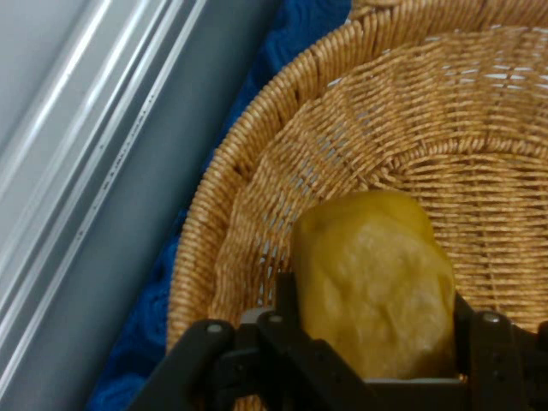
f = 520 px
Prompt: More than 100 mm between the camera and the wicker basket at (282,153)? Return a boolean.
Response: true

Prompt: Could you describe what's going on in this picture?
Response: A black gripper is at a lumpy, yellowish-brown object, over a woven tan basket. The basket sits on bright blue fabric. A grey, metallic-looking surface with shiny ridges runs along the left side.

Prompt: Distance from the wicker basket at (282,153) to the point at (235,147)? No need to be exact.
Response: approximately 30 mm

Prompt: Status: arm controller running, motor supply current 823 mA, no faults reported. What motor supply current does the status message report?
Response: The motor supply current is 823 mA.

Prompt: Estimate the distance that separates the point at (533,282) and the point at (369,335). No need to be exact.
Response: approximately 140 mm

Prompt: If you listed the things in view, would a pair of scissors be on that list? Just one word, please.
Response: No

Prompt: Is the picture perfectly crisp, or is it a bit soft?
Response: It's a bit soft, with fine details slightly blurred.

